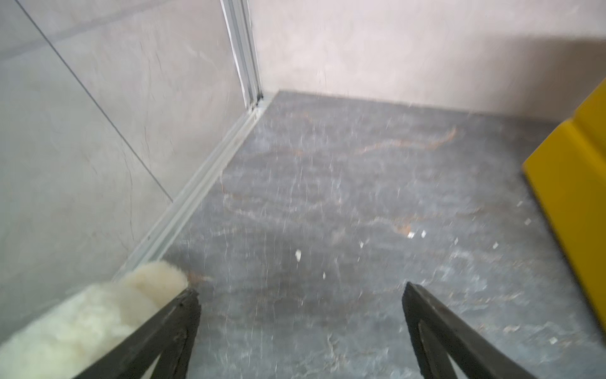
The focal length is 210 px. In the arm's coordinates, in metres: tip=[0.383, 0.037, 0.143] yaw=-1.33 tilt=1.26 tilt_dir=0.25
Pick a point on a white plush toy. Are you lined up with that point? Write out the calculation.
White plush toy: at (98, 321)
Going straight down, the gripper lands at: (306, 352)
Offset right in the picture ≈ -0.117 m
Offset up in the picture ≈ 0.001 m
Picture right, in the arm's axes = (cos(yaw), sin(yaw)) = (cos(-1.33), sin(-1.33)) = (0.238, -0.971)
Picture up, in the arm's axes = (-sin(yaw), cos(yaw)) = (0.971, 0.238)
Move = offset right × picture right + offset up × picture up = -0.117 × (0.238, -0.971) + 0.001 × (0.971, 0.238) = (-0.027, 0.114) m
New position = tip + move = (0.383, 0.037) + (-0.027, 0.114) = (0.356, 0.151) m
Distance to move = √((-0.027)² + 0.114²) = 0.117 m
Lined up (within 0.02 m)? 0.117 ≥ 0.02, so no
